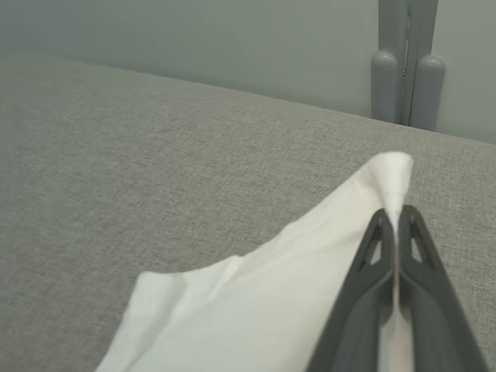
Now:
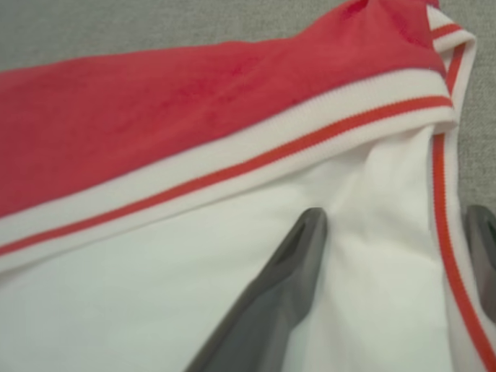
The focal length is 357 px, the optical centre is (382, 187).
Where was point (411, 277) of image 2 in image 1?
out of view
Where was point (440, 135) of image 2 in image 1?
moved
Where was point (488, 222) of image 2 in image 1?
on the gripper
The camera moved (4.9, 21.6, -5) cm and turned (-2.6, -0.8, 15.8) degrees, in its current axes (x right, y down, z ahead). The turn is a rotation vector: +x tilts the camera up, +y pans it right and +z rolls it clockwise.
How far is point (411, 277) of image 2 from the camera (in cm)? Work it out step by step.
Match in image 1: out of view, so can't triangulate
Depth by eye ~ 8.8 cm
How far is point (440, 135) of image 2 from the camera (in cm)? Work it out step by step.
Match in image 1: it moved, so can't triangulate
Depth by eye ~ 10.8 cm
